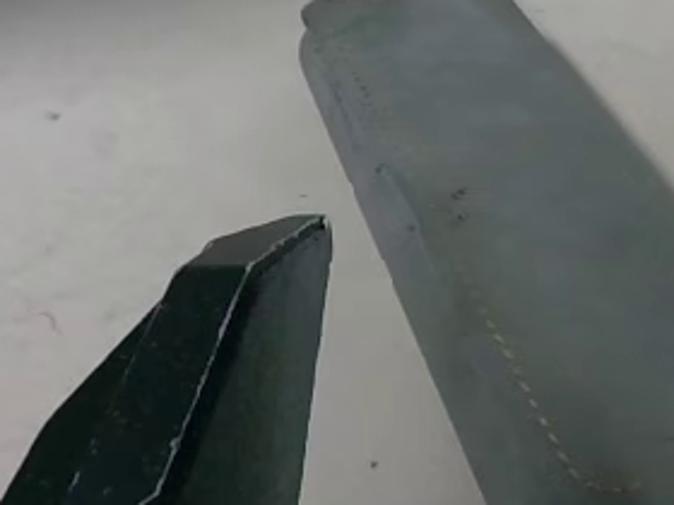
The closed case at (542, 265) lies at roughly 16.4 cm from the camera.
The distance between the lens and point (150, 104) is 25.9 cm.
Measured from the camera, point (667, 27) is 24.1 cm away.
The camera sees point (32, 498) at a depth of 6.6 cm.
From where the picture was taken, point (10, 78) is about 27.8 cm away.
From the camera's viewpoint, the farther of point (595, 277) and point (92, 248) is point (92, 248).
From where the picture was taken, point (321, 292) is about 11.1 cm away.
